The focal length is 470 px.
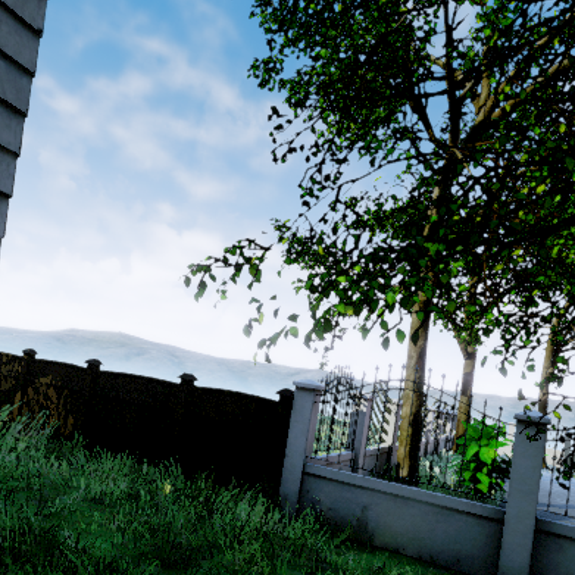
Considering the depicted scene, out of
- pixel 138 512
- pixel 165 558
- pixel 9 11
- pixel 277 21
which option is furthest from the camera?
pixel 277 21

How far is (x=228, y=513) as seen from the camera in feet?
20.2

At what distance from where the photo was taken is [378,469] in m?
12.4

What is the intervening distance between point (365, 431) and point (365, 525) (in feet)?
12.5

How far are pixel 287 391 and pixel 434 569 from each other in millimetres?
3404

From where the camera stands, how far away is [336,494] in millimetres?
7108

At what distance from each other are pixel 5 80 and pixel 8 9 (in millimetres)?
388

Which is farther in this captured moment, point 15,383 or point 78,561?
point 15,383

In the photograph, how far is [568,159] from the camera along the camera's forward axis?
251 centimetres

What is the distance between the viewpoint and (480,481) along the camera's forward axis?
12346 mm

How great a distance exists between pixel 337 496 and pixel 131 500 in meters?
3.25

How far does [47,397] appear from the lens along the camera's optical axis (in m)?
10.4

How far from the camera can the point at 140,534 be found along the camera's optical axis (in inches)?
209

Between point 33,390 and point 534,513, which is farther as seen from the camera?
point 33,390

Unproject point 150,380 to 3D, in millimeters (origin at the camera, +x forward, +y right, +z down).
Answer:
(9238, -2797, 1919)

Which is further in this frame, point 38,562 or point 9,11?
point 38,562

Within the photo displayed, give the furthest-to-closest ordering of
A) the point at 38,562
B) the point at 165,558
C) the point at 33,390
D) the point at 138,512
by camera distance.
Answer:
the point at 33,390 > the point at 138,512 > the point at 165,558 > the point at 38,562

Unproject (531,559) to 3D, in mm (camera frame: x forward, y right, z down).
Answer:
(5866, 3194, 3583)

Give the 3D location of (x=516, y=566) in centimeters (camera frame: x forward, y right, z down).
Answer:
(580, 298, 365)

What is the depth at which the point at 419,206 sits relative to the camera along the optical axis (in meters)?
2.86

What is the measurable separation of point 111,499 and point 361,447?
18.7 ft

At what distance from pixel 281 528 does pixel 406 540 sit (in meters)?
1.85

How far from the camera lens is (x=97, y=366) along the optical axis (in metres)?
10.0
